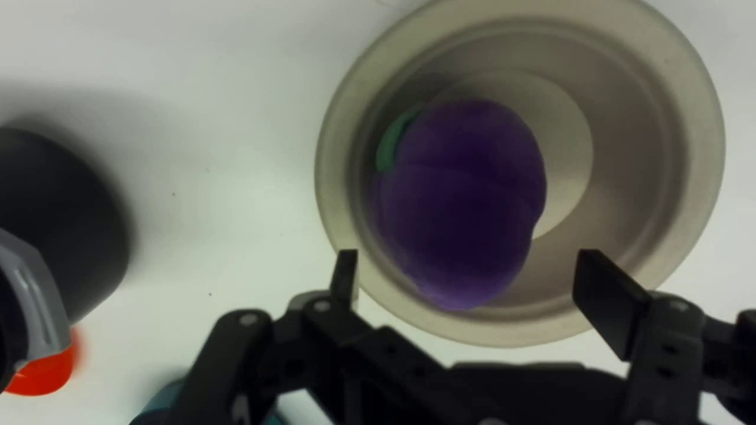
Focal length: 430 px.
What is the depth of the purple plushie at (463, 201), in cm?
15.3
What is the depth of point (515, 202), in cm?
14.6
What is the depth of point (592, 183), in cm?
20.4
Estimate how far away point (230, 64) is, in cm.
20.5
